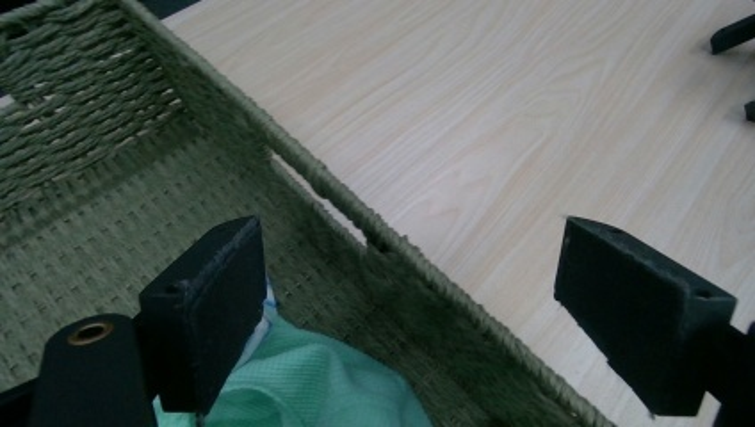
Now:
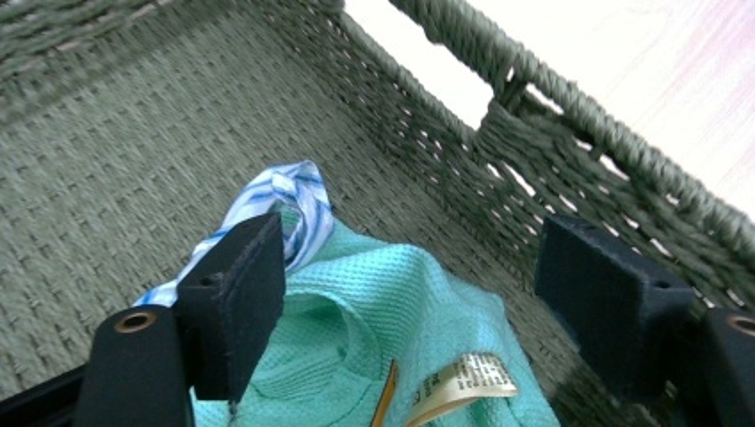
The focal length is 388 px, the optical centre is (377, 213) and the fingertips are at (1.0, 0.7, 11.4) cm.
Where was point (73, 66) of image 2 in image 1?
[64, 193]
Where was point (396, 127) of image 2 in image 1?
[323, 238]
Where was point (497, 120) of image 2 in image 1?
[372, 251]
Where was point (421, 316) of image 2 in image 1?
[323, 405]
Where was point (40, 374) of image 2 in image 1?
out of view
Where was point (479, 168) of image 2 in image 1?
[377, 277]
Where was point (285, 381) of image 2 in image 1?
out of view
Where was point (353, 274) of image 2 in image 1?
[277, 372]
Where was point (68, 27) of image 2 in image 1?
[62, 163]
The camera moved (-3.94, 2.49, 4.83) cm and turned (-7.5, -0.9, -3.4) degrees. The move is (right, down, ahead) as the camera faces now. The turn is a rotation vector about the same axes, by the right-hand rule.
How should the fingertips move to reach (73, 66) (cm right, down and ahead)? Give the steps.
Match in image 1: (64, 193)
Lens distortion: small
Corrected for the turn = (64, 193) rotated by (7.5, 0.9, 3.4) degrees = (72, 123)
Parallax in y = 123 - 66 = 57 px
Pixels from centre = 123 - 213 = -90 px
Depth = (focal length · move down - pixels from centre · move ahead) / parallax = (388 · 2.49 - (-90) · 4.83) / 57 = (966.12 - (-434.7)) / 57 = 1400.82 / 57 = 24.6 cm
Right of the camera ≈ -19.5 cm
Down from the camera ≈ -9.5 cm
From the fingertips = (right, down, depth) - fingertips = (-19.5, -9.5, 24.6) - (1.0, 0.7, 11.4) = (-20.5, -10.2, 13.2) cm
Between the fingers? no
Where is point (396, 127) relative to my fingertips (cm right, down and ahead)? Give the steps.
Match in image 1: (323, 238)
Lens distortion: small
Corrected for the turn = (323, 238) rotated by (7.5, 0.9, 3.4) degrees = (329, 184)
Parallax in x = 329 - 396 = -67 px
Pixels from centre = 329 - 377 = -48 px
Depth = (focal length · move right - pixels from centre · move ahead) / parallax = (388 · (-3.94) - (-48) · 4.83) / (-67) = (-1528.72 - (-231.84)) / (-67) = -1296.88 / (-67) = 19.4 cm
Right of the camera = (x - centre x) · depth / focal length = (396 - 377) · 19.4 / 388 = 0.9 cm
Down from the camera = (y - centre y) · depth / focal length = (127 - 213) · 19.4 / 388 = -4.3 cm
From the fingertips = (right, down, depth) - fingertips = (0.9, -4.3, 19.4) - (1.0, 0.7, 11.4) = (-0.1, -5.0, 8.0) cm
Between the fingers? no
